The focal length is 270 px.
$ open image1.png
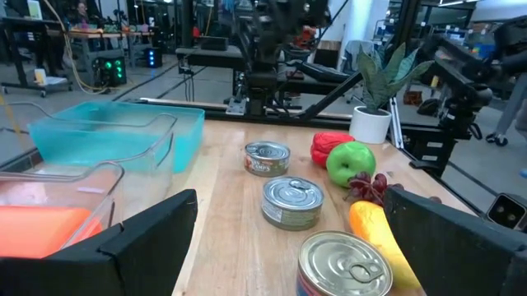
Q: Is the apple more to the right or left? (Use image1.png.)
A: right
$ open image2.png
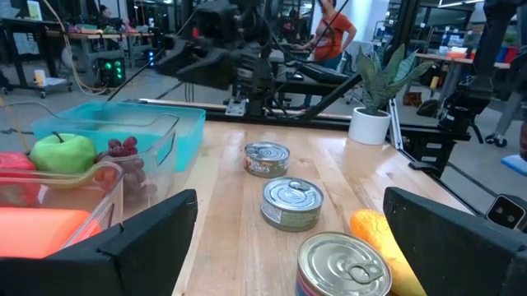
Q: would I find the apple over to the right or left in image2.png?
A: left
